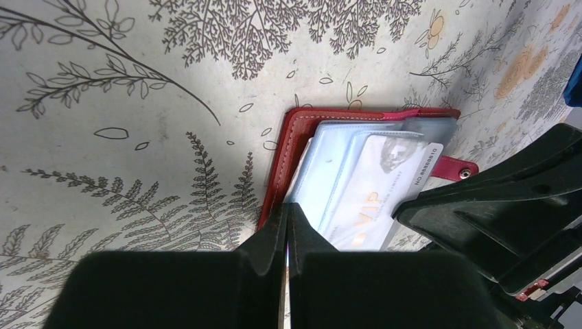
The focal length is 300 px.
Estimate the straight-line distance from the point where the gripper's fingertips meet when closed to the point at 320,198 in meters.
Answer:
0.018

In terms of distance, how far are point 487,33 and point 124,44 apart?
20.7cm

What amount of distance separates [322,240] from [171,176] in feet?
0.188

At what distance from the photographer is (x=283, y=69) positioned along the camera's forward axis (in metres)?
0.108

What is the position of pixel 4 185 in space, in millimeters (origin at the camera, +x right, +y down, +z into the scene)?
(-75, 5, 76)

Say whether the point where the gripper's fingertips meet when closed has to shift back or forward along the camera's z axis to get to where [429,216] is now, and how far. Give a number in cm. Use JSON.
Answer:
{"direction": "forward", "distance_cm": 3.6}

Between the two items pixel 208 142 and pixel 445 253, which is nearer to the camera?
pixel 445 253

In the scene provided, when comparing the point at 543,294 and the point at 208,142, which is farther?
the point at 543,294

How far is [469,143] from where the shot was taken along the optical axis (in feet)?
0.905

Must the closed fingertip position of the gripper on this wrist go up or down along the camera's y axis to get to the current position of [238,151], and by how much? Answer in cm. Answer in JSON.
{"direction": "up", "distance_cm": 2.5}

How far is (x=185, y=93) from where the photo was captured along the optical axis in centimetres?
9.2

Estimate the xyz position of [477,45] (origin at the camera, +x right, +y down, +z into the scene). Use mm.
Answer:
(117, -77, 185)

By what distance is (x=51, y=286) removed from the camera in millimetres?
100

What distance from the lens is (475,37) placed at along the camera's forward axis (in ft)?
0.584

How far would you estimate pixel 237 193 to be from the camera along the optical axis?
0.129 meters

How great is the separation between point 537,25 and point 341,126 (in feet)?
0.685

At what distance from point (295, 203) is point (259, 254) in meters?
0.063

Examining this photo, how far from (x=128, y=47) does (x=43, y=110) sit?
0.026 m

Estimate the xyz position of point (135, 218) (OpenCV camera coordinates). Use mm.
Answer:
(-56, 18, 105)

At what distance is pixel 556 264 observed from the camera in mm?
167

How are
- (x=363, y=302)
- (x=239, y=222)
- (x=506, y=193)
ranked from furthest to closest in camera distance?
(x=506, y=193), (x=239, y=222), (x=363, y=302)

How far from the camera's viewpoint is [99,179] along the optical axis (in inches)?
3.54

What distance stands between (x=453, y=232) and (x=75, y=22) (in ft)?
0.697

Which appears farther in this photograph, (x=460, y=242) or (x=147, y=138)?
(x=460, y=242)

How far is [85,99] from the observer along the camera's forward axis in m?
0.077

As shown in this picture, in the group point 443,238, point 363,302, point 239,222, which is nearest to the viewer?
point 363,302

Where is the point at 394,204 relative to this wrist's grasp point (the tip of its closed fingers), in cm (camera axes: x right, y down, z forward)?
(6.8, 0.5, 4.0)
